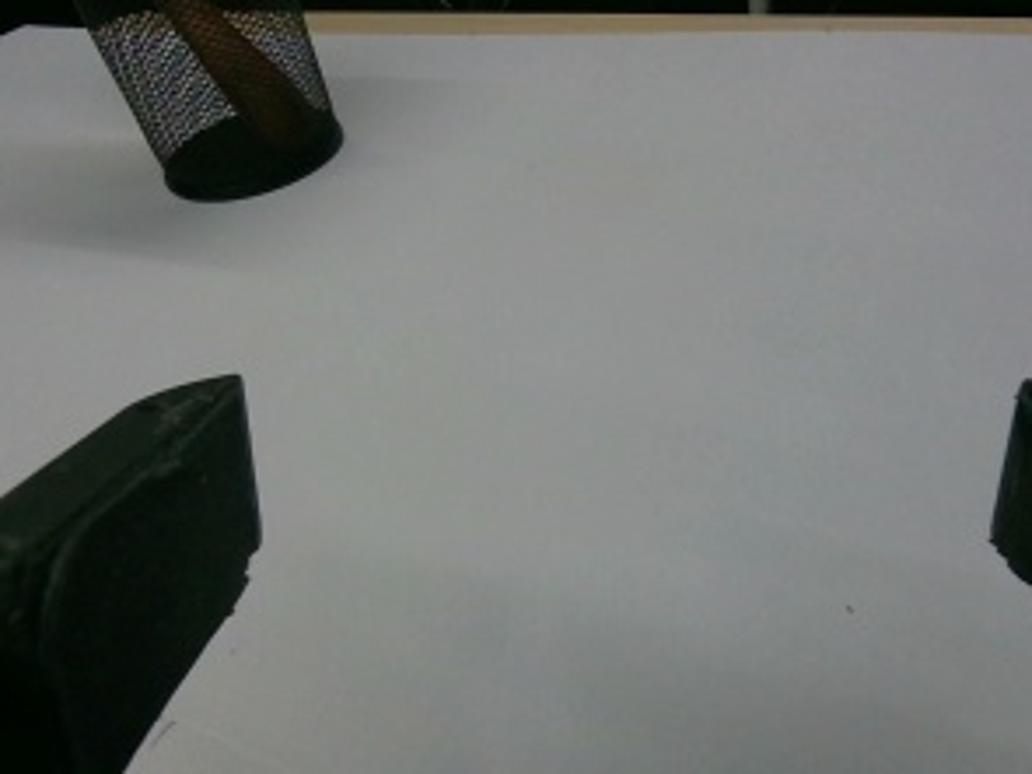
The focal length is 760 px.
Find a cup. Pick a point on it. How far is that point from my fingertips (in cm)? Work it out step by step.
Where the fingertips would meet: pixel (614, 411), depth ≈ 11.2 cm
Cup: pixel (187, 1), depth ≈ 27.4 cm
Ahead = object depth − fingertip depth = 27.4 − 11.2 = 16.2 cm
Right of the fingertips ≈ -14.2 cm
Down from the fingertips ≈ -13.7 cm
Total distance = √(ahead² + right² + down²) = √(16.2² + (-14.2)² + (-13.7)²) = 25.5 cm
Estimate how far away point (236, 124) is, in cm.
30.9
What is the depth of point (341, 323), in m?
0.249
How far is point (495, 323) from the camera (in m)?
0.239
